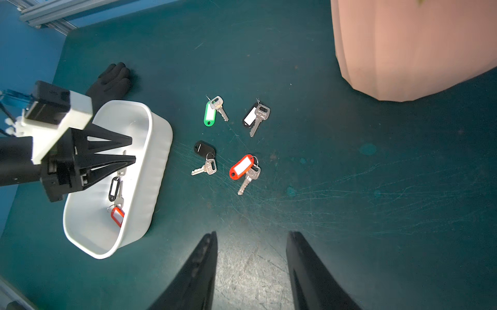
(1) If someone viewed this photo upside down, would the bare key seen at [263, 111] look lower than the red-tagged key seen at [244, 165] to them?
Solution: yes
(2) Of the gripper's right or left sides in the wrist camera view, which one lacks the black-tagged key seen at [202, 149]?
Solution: right
